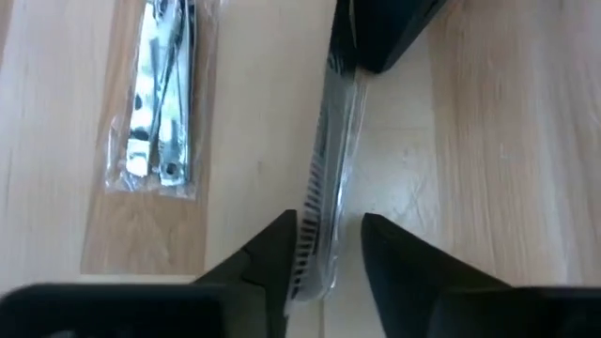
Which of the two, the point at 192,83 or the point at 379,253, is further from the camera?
the point at 192,83

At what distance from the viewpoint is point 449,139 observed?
117mm

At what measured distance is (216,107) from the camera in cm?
12.0

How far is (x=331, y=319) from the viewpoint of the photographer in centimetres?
10.6

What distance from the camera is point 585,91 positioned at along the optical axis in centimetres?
12.0

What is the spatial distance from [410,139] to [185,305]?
0.337 ft

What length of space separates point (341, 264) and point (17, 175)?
128 mm

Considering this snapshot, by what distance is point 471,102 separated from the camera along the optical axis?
0.119 m

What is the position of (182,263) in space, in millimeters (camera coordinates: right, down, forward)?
(-43, 34, 110)

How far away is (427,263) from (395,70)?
0.083 meters

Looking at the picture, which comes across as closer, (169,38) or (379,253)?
(379,253)

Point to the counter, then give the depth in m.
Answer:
(488, 141), 0.117 m

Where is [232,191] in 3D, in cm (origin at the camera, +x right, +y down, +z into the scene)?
(-2.6, 0.8, 11.4)

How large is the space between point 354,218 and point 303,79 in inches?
2.29

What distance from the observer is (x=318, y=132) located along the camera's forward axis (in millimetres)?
113

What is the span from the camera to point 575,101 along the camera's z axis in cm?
11.9

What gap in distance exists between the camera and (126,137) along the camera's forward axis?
118 mm
